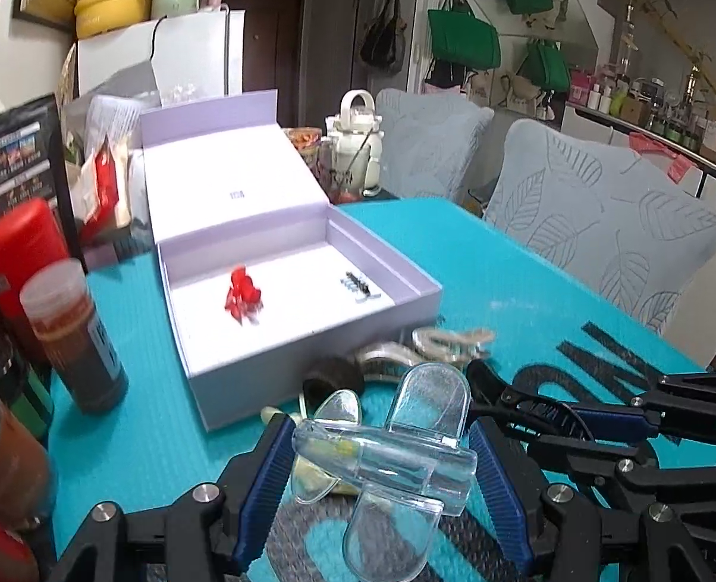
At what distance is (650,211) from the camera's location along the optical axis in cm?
44.9

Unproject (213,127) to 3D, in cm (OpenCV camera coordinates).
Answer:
(-22.9, -26.0, 50.3)

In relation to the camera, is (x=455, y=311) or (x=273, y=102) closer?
(x=455, y=311)

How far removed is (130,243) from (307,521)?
41.7cm

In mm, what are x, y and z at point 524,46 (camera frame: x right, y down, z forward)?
(1093, -1719, 1907)

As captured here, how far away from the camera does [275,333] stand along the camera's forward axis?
0.333 m

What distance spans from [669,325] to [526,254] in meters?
0.272

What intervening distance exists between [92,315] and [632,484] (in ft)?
1.093

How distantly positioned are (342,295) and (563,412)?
0.899 feet

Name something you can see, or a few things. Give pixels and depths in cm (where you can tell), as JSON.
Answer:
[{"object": "clear hair clip", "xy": [387, 459]}, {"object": "teal mat", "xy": [155, 447], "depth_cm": 22.4}]

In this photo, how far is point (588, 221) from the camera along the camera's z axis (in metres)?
0.528

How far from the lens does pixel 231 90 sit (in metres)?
0.944

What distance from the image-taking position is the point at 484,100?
6.650ft

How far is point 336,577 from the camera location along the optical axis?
0.529 ft

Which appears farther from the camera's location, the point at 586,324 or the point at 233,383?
the point at 586,324

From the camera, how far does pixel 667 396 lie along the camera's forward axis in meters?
0.130

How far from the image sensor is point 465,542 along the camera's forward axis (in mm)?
180

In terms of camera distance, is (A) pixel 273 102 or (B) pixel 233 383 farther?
(A) pixel 273 102
